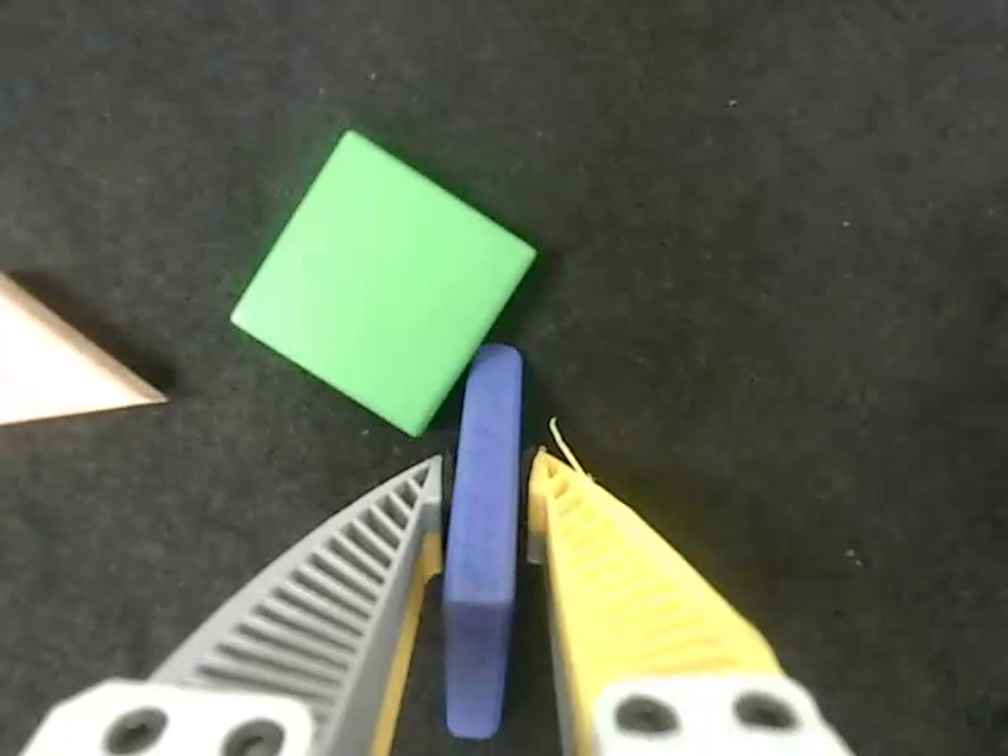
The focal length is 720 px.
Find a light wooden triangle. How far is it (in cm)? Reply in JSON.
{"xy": [54, 374], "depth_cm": 10.9}
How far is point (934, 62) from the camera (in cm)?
10.7
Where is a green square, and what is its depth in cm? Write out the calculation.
Position in the image: (386, 279)
Endpoints: (288, 224), (479, 344)
Apparent size = √((479 - 288)² + (344 - 224)²) = 226 px
True size ≈ 3.3 cm
Depth = focal length × true size / apparent size = 720 × 3.3 / 226 = 10.5 cm
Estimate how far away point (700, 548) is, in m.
0.112
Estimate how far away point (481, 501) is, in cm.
9.8
